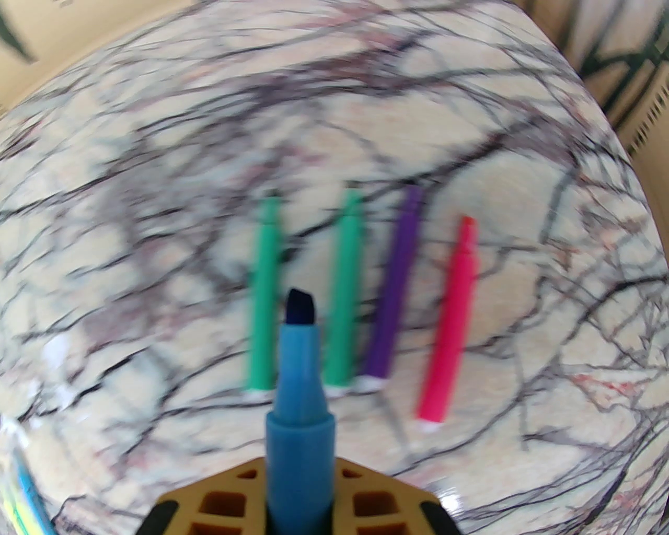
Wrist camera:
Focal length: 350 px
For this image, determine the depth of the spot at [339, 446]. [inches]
6.9in
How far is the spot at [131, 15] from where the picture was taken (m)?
0.315m
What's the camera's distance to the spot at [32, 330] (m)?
0.228m
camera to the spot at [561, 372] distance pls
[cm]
16.2cm
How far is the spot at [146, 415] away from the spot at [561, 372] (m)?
0.265m
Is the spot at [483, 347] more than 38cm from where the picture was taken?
no
